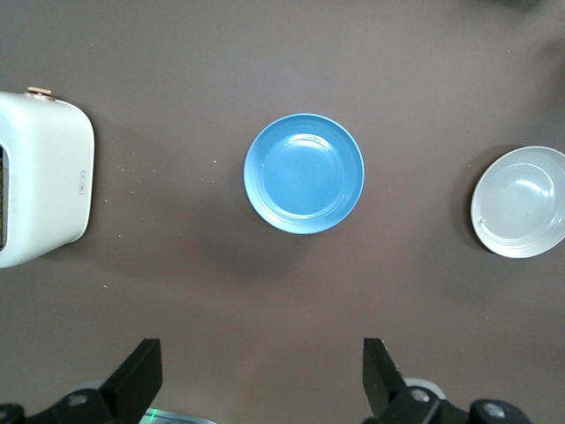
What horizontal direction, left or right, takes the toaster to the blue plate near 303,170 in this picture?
right
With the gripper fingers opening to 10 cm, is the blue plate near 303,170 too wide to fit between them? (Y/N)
Y.
